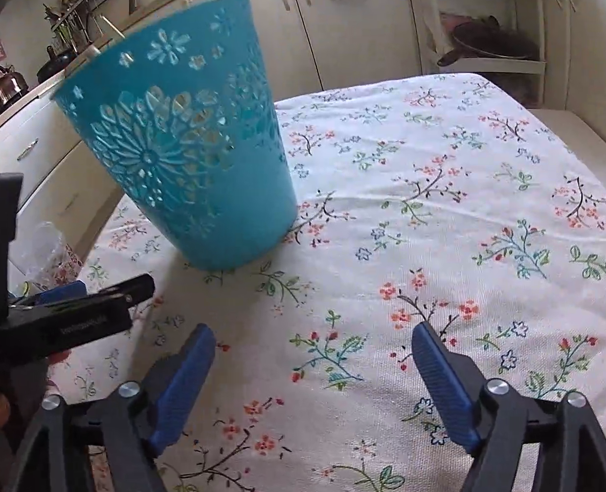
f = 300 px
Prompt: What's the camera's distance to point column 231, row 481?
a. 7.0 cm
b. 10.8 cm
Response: b

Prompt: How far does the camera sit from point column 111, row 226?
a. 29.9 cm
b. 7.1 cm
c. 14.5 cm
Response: a

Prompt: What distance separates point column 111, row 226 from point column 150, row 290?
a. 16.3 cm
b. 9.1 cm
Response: a

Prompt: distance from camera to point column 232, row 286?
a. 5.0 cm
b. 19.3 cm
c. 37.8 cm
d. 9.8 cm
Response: b

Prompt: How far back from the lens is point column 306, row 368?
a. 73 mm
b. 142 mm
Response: b

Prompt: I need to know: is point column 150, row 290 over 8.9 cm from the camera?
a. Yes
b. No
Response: a

